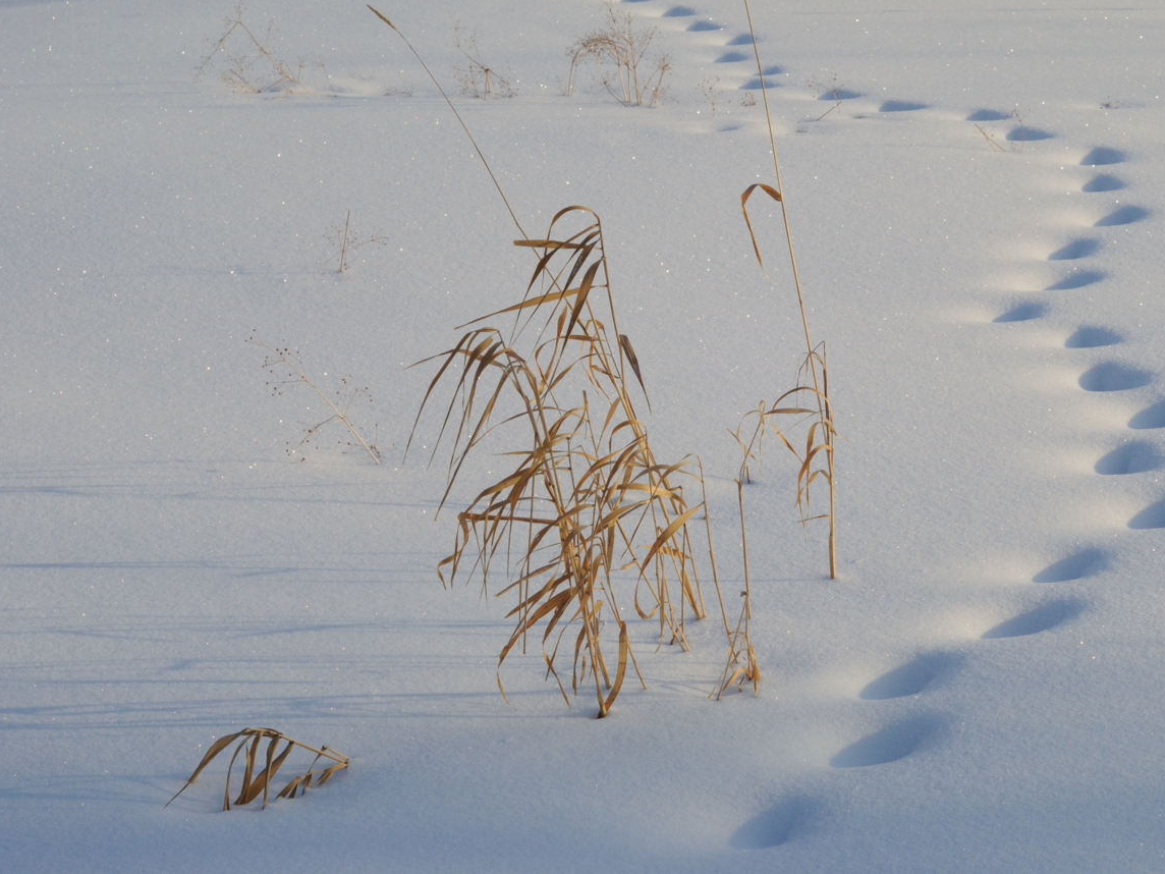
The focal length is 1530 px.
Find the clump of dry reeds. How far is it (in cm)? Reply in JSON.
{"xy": [572, 467], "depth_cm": 205.5}
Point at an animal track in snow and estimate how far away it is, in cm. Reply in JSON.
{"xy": [887, 745], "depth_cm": 169.0}
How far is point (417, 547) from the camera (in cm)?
204.1
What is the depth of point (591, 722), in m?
1.733
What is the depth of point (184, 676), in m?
1.796
